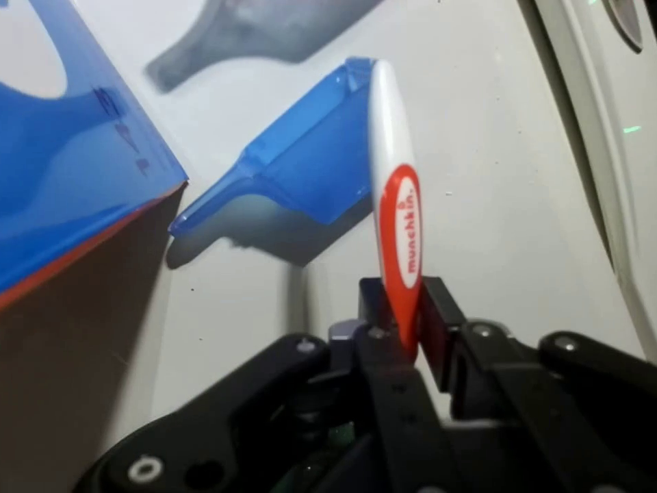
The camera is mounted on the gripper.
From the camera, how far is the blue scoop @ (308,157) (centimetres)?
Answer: 22.6 centimetres.
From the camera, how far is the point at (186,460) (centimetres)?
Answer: 8.4 centimetres.
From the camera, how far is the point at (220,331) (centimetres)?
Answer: 29.8 centimetres.
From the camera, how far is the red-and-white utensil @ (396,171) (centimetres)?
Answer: 14.8 centimetres.
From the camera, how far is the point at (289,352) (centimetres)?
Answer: 11.7 centimetres.
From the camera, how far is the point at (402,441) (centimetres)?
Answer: 8.2 centimetres.
